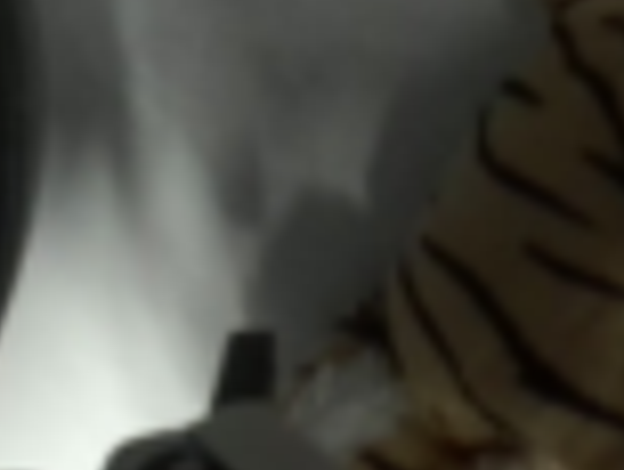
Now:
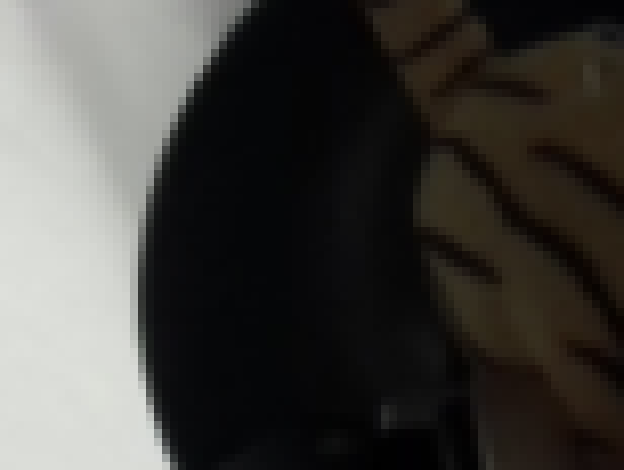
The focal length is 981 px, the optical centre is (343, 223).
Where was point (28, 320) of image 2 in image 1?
out of view
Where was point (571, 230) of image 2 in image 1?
on the gripper
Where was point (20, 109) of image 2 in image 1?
out of view
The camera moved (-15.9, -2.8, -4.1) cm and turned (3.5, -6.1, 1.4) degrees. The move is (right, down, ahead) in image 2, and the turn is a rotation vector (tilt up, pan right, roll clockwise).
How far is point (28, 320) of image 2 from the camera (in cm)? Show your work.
Same point in image 1: out of view, so can't triangulate
Depth ≈ 25.6 cm
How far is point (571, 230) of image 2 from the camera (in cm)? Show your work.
Same point in image 1: it moves with the camera, so can't triangulate
Depth ≈ 10.7 cm
